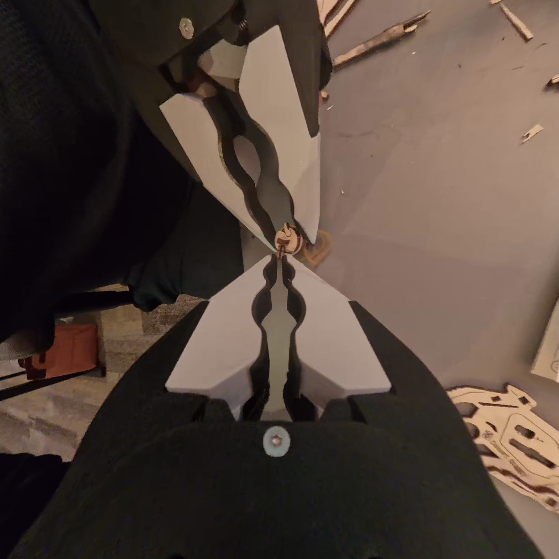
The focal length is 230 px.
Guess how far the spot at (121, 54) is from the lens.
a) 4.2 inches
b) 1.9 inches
a
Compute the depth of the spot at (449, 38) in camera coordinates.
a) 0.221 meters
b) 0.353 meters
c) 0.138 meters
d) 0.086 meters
c
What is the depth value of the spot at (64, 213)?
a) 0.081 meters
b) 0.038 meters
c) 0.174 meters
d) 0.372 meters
c
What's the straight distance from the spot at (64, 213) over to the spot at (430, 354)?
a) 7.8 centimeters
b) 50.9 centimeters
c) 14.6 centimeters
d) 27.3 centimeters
d
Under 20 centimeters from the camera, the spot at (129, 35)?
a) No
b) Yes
b
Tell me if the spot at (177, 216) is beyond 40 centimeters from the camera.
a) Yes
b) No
b
